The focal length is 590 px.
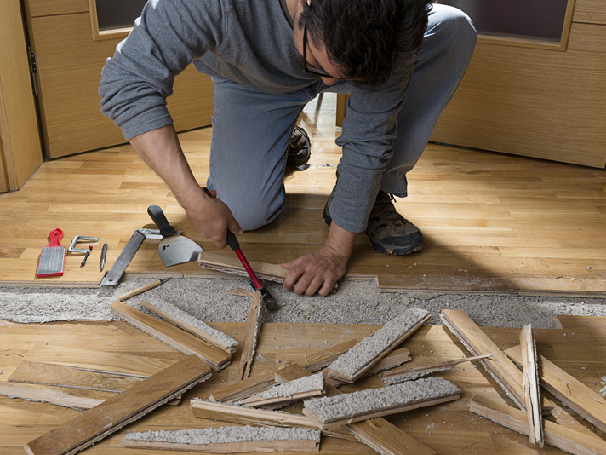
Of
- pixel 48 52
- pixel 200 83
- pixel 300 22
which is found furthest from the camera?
pixel 200 83

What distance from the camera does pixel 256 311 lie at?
1646 millimetres

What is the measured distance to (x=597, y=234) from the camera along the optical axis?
2.15 meters

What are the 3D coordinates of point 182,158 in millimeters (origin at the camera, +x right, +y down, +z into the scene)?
(-300, -171, 1467)

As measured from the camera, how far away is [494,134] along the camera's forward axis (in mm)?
2793

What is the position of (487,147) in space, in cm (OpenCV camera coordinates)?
(88, -38, 283)

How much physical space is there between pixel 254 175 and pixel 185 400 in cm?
93

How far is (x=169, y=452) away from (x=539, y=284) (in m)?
1.23

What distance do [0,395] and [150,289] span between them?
1.71ft

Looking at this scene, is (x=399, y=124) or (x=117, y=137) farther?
(x=117, y=137)

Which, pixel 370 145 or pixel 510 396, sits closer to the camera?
pixel 510 396

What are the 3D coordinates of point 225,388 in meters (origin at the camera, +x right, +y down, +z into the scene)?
(-0.18, 0.38, 1.38)

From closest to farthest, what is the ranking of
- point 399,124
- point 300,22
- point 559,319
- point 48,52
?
point 300,22, point 559,319, point 399,124, point 48,52

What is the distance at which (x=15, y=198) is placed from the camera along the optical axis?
2.26m

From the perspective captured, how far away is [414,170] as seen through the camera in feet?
8.69

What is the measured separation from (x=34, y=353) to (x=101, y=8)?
167cm

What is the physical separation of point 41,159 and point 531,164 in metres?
2.20

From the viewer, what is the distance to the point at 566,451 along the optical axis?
4.20 feet

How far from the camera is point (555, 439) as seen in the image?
50.7 inches

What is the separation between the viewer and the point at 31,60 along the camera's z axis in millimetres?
2429

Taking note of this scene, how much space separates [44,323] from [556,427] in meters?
1.31

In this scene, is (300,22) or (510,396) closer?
(300,22)

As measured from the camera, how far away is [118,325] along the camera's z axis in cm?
161
